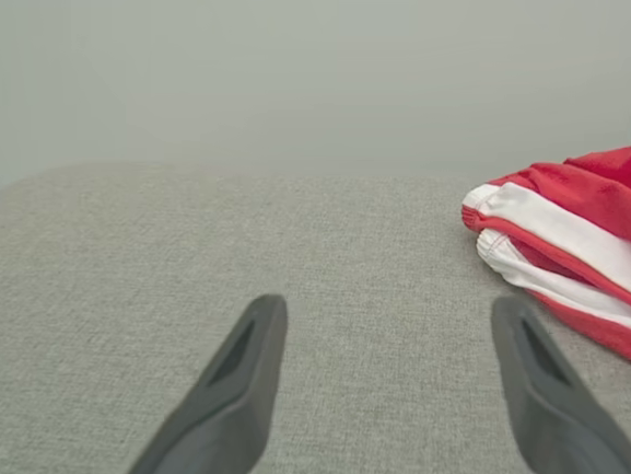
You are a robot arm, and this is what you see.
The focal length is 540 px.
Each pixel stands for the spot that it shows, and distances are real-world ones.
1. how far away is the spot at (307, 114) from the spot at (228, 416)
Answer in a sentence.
I'd say 678 millimeters.
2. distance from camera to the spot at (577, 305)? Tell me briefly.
227 millimeters from the camera.
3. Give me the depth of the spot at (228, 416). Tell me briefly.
Roughly 77 millimeters from the viewpoint.
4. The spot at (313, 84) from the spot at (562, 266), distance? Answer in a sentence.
I get 520 millimeters.
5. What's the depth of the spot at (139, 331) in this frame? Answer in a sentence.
The spot at (139, 331) sits about 265 millimeters away.
